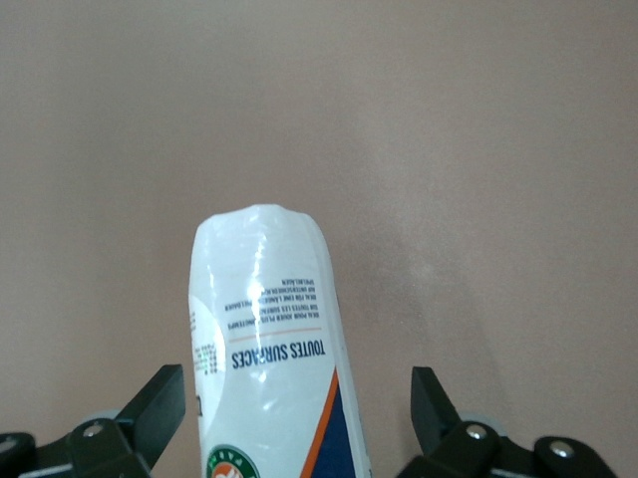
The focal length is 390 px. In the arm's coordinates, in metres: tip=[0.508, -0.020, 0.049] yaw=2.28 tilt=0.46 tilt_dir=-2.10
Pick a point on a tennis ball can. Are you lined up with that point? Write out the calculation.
Tennis ball can: at (269, 339)
Going straight down, the gripper lands at: (297, 389)
Gap right in the image ~ -0.006 m
Gap up in the image ~ 0.019 m
Image right, in the arm's axes = (cos(yaw), sin(yaw)) = (cos(2.28), sin(2.28)) = (-0.651, 0.759)
Image up, in the arm's axes = (-sin(yaw), cos(yaw)) = (-0.759, -0.651)
Move = gap right * image right + gap up * image up = -0.006 * (-0.651, 0.759) + 0.019 * (-0.759, -0.651) = (-0.011, -0.017) m
Goal = tip + move = (0.508, -0.020) + (-0.011, -0.017) = (0.497, -0.037) m
Distance to move = sqrt((-0.011)**2 + (-0.017)**2) = 0.02025 m
Lined up (within 0.02 m)? 0.02025 >= 0.02, so no
